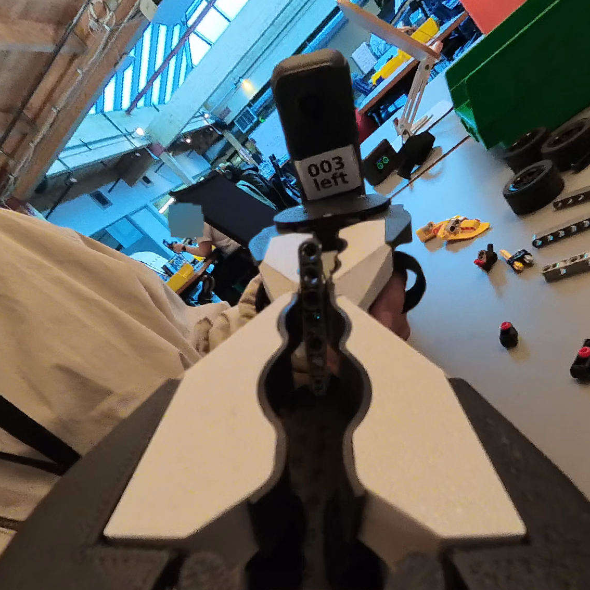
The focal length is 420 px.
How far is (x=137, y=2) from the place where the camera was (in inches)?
176.78

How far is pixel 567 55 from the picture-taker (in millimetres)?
417

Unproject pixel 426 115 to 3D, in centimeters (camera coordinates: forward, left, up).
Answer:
(107.4, -33.0, 43.1)

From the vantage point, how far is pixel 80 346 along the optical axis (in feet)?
1.058

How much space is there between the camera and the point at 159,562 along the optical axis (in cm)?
5.7

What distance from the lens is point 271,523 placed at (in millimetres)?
70

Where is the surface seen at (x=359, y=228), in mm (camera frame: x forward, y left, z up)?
(230, -36, 34)

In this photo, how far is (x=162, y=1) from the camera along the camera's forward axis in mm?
4285

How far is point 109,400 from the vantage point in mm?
309

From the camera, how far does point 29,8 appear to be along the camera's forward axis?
4296mm

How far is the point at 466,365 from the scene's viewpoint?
10.22 inches

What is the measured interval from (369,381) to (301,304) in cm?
5.1

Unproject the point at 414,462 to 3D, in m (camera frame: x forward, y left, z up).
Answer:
(0.071, -0.022, -0.030)
